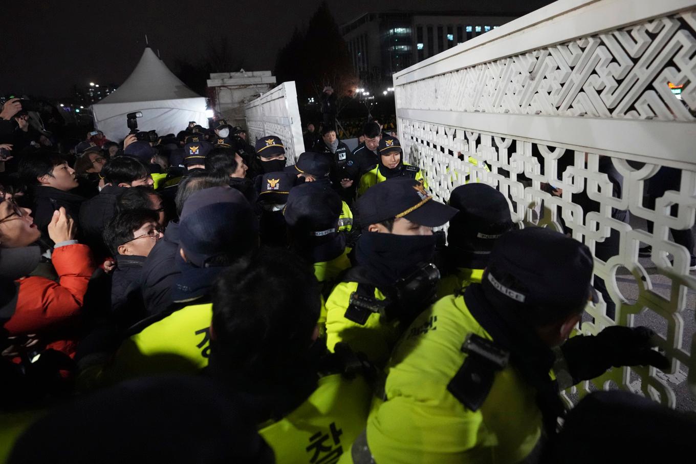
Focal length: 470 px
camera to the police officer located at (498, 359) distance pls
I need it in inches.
Its depth is about 32.9in.

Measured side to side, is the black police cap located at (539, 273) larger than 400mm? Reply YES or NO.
NO

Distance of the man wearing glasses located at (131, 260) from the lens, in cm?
About 163.1cm from the camera.

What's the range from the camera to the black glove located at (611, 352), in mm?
Depth: 1068mm.

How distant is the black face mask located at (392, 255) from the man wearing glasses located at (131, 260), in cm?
Around 93.1cm, point to point.

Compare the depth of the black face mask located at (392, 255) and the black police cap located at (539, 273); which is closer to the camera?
That would be the black police cap.

